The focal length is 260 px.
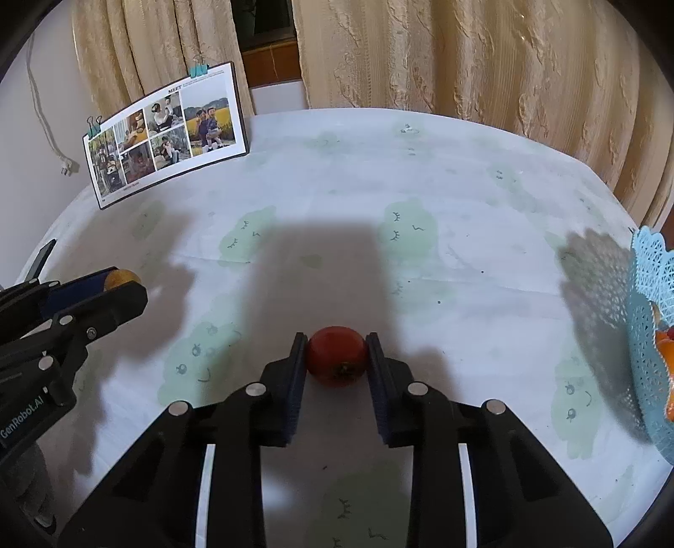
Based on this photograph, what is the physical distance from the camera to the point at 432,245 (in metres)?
0.170

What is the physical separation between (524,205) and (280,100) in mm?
657

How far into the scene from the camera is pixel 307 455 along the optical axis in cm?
9.6

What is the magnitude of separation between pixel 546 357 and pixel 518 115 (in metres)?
0.558

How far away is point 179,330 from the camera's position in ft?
0.474

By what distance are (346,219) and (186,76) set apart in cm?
31.7

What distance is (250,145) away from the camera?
330 mm

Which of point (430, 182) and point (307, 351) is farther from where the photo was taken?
point (430, 182)

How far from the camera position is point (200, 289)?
0.541 ft

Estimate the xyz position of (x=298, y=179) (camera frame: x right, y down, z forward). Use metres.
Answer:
(-0.036, -0.096, 0.243)

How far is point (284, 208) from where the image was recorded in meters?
0.214

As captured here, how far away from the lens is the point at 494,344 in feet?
0.392

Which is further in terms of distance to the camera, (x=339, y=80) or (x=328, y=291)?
(x=339, y=80)

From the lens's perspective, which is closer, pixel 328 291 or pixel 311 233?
pixel 328 291

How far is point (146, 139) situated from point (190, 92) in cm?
9.6

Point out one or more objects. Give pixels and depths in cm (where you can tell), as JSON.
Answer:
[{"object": "white cloth", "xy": [337, 189], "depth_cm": 22.4}, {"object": "brown fruit", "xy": [119, 278], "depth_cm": 10.2}, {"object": "light blue lace basket", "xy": [651, 337]}, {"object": "round red fruit", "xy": [337, 355], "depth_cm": 10.4}]

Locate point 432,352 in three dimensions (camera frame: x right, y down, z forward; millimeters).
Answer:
(50, 39, 123)

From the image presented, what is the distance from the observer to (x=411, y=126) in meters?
0.310
